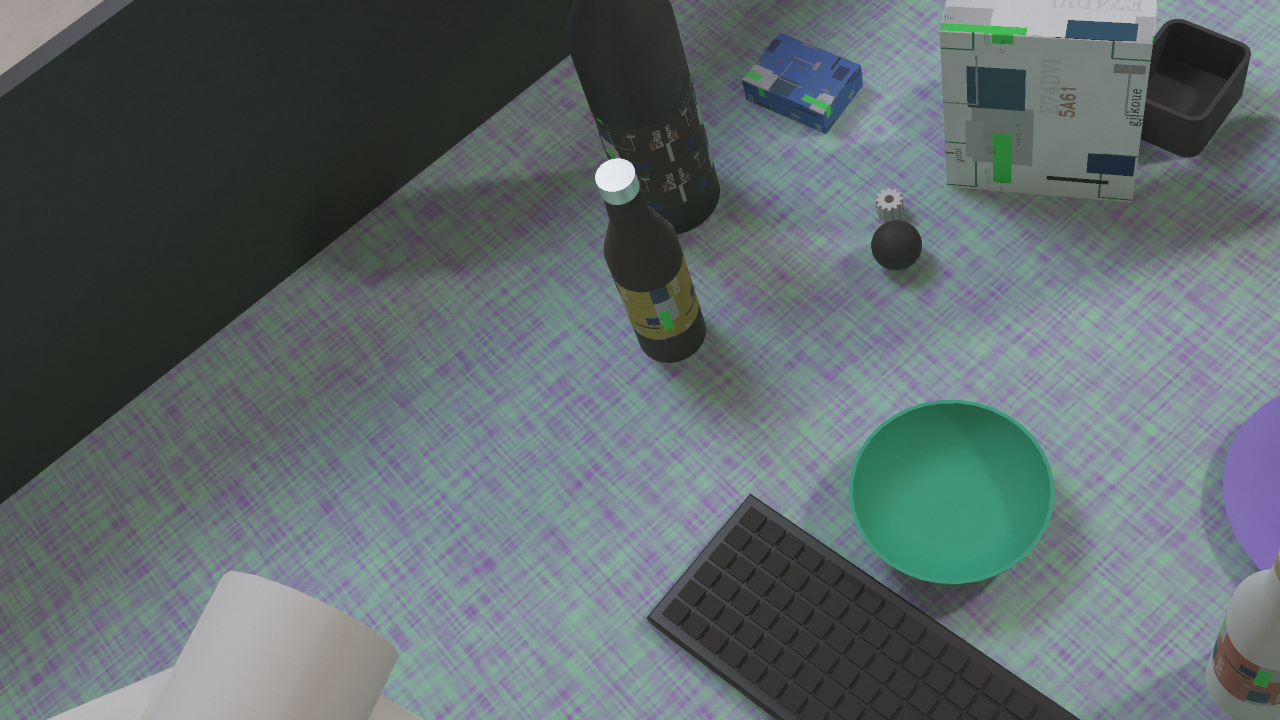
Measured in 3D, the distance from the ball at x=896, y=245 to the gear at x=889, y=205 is 0.06 m.
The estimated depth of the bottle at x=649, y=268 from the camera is 1.18 m.
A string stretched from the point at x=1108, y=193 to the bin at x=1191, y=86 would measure 0.14 m.
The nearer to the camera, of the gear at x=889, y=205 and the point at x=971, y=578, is the point at x=971, y=578.
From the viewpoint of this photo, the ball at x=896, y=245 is 1.27 m away.
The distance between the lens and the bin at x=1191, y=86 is 1.33 m.
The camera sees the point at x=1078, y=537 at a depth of 1.15 m.
